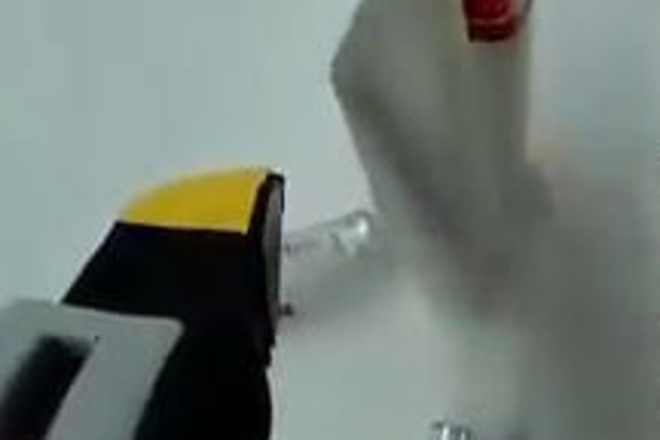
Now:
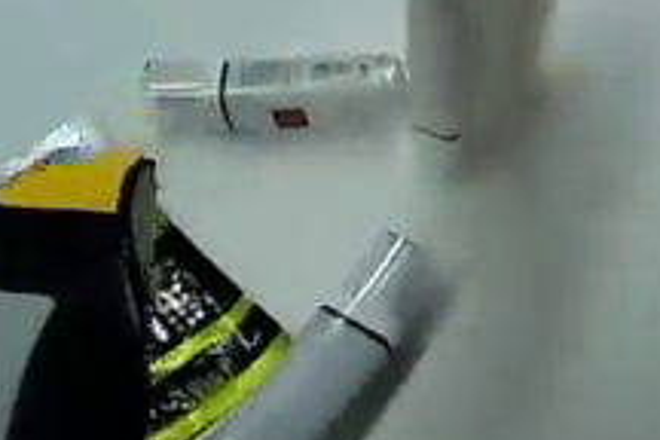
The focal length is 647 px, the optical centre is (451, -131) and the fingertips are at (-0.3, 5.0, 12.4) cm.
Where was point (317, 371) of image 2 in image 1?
out of view
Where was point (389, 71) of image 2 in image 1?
[362, 228]
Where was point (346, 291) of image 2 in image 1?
out of view
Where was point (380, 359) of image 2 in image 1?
out of view
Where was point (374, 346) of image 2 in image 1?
out of view
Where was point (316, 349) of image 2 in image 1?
out of view
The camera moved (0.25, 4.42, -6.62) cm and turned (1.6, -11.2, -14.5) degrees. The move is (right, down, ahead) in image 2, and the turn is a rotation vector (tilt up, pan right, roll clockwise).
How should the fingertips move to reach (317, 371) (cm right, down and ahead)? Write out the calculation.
In image 1: out of view, so can't triangulate
Estimated depth ≈ 16.4 cm
Right of the camera ≈ -4.5 cm
Down from the camera ≈ 16.8 cm
Offset = (right, down, depth) - fingertips = (-4.5, 16.8, 16.4) - (-0.3, 5.0, 12.4) = (-4.2, 11.8, 4.0) cm
Between the fingers? no
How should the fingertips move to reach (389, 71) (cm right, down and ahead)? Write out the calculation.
In image 1: (362, 228)
Lens distortion: too large to triangulate
Estimated depth ≈ 28.4 cm
Right of the camera ≈ -2.8 cm
Down from the camera ≈ 9.2 cm
Offset = (right, down, depth) - fingertips = (-2.8, 9.2, 28.4) - (-0.3, 5.0, 12.4) = (-2.5, 4.2, 16.0) cm
Between the fingers? no
